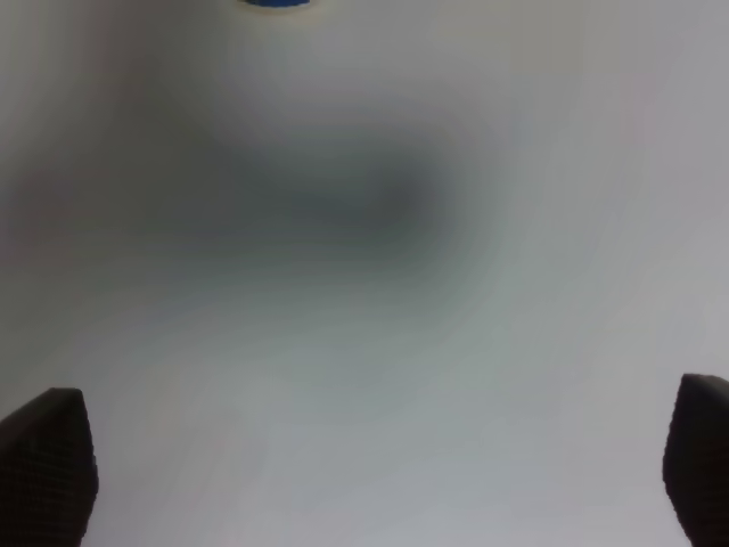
So how far away from us is the spot at pixel <691, 528> in this picture?
Answer:
5 inches, roughly.
What depth does the camera see the spot at pixel <23, 416> at?
Answer:
It's roughly 4 inches from the lens.
Give the depth of the spot at pixel <678, 450> relative to the camera.
Answer:
Approximately 5 inches.
What is the depth value of the spot at pixel <42, 492>?
Answer:
I'd estimate 4 inches.
Can you estimate how far the spot at pixel <65, 463> is from the spot at pixel <678, 450>?
Answer:
Estimated: 4 inches.
